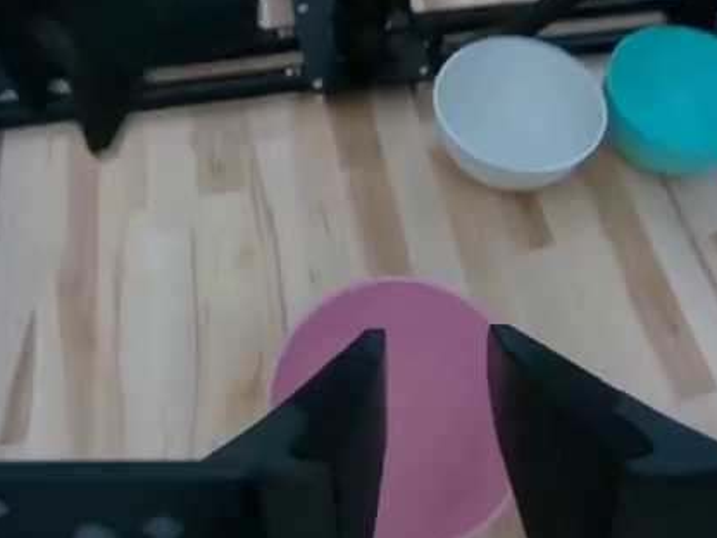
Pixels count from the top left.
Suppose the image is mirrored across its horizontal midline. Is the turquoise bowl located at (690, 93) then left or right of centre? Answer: right
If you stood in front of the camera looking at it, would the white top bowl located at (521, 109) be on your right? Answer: no
